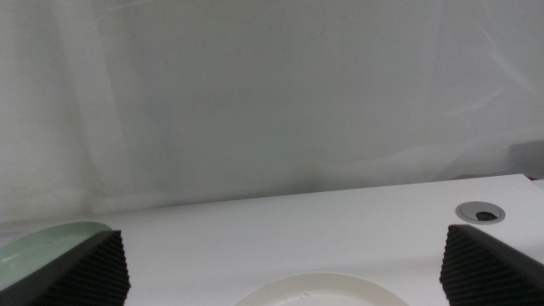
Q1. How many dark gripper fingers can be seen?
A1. Two dark gripper fingers can be seen.

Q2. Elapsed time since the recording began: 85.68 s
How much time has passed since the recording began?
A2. 85.68 seconds have passed since the recording began.

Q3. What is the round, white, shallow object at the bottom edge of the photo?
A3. A plate or shallow dish

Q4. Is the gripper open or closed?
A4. Open

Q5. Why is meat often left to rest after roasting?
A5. Resting lets the juices settle back through the meat, so less runs out when it is carved.

Q6. How far to the side of the end effector does the spot at x=319, y=291 lie? No need to be exact.
A6. Right by 42mm.

